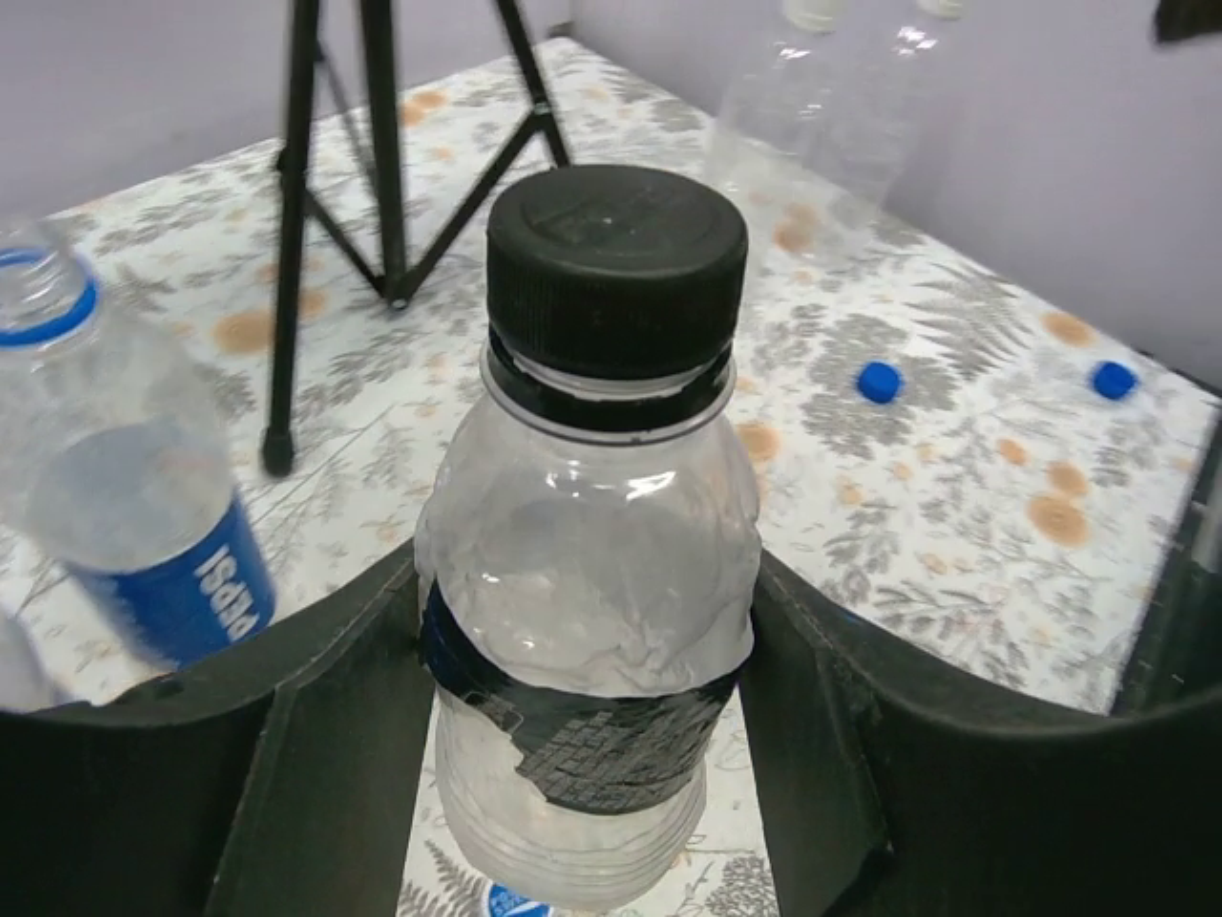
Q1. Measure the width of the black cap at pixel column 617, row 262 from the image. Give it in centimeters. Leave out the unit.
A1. 2.8

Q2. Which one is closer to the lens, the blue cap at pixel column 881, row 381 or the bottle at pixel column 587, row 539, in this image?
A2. bottle

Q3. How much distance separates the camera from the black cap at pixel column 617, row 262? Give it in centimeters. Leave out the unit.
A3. 7.5

